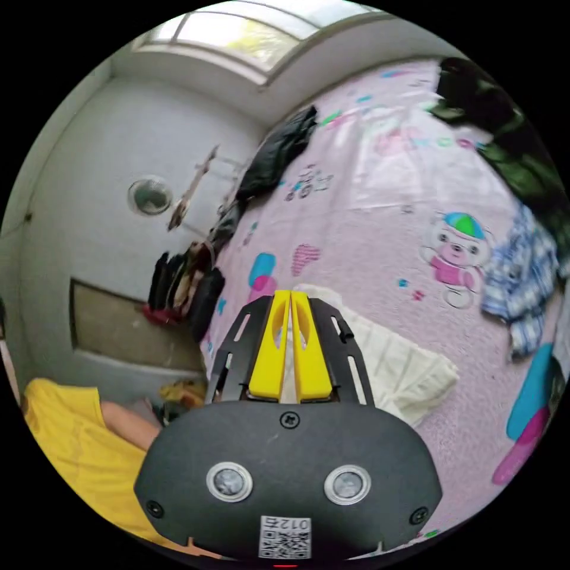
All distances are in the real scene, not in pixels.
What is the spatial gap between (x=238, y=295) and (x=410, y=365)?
1.851 ft

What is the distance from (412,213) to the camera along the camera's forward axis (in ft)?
0.701

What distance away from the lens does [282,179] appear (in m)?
0.636

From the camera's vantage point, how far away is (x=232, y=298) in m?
0.644

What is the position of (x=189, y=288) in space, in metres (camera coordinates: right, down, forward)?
(-0.736, -0.023, 1.136)

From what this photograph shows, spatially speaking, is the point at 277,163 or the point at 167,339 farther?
the point at 167,339

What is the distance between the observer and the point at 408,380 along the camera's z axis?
0.165 m

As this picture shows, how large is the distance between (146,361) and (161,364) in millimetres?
196

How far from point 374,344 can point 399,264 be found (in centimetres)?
12.5

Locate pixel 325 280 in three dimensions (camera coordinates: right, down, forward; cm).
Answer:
(7.5, -2.2, 32.0)

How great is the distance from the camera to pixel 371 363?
210 millimetres

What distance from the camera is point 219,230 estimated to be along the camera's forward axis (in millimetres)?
909

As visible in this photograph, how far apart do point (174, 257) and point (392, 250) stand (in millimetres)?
1352

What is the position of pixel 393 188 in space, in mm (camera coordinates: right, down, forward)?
(208, -200, 247)

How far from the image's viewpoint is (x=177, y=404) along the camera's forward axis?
165.1 centimetres

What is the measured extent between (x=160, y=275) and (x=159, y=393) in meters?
1.918

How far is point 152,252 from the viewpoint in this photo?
1282 mm

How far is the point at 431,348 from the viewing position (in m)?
0.156

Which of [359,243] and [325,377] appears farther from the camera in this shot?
[359,243]

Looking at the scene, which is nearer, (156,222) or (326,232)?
(326,232)

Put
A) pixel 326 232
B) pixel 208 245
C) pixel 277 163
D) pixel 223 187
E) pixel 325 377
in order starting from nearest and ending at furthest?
1. pixel 325 377
2. pixel 326 232
3. pixel 277 163
4. pixel 208 245
5. pixel 223 187

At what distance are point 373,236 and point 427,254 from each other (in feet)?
0.331

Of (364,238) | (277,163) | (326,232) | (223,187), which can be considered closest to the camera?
(364,238)
